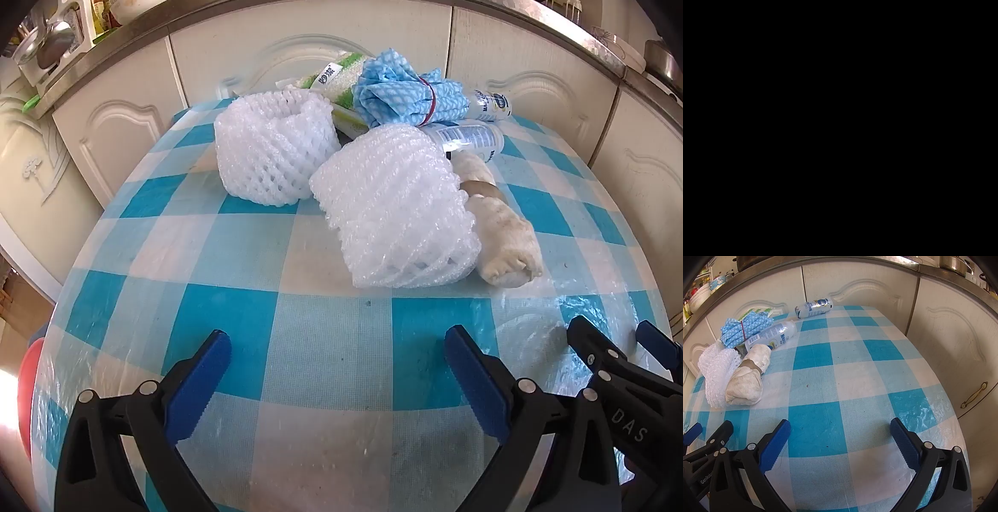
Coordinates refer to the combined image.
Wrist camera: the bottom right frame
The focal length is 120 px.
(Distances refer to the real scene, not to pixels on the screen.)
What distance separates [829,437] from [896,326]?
1.674ft

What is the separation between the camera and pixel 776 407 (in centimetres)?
12.2

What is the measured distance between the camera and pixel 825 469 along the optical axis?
0.088 m

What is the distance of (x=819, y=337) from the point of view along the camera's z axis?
0.666ft

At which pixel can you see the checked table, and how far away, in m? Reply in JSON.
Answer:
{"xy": [850, 373], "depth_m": 0.151}

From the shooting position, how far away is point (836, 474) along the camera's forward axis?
8.5cm

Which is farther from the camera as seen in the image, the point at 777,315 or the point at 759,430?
the point at 777,315

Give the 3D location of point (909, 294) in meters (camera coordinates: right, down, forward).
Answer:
(0.261, -0.352, 0.312)

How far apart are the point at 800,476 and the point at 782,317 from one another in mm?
366

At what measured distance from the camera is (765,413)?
0.385ft

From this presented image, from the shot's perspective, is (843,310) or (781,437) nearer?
(781,437)

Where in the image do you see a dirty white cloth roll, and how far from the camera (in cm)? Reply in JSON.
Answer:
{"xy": [746, 384], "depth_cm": 9.9}

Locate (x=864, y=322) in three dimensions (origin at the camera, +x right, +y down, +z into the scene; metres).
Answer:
(0.051, -0.147, 0.246)

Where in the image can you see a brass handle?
(974, 395)

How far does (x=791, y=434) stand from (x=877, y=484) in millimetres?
94

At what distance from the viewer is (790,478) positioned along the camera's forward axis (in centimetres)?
8.0

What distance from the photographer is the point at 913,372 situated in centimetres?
15.5

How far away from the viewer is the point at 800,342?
0.637 ft

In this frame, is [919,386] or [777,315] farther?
[777,315]

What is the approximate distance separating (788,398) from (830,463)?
0.084 metres
